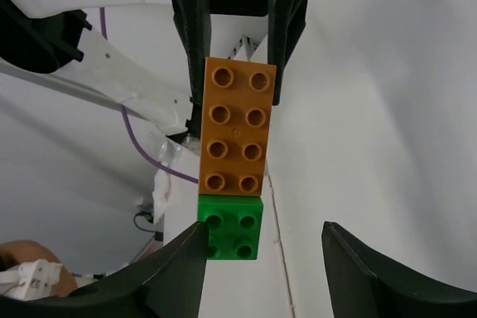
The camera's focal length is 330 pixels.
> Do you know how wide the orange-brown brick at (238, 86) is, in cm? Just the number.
3.0
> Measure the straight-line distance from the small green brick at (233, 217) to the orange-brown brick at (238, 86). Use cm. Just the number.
5.9
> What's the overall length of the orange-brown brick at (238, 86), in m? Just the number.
0.060
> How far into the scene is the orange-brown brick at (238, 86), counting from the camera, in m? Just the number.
0.144
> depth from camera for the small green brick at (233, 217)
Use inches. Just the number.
6.0
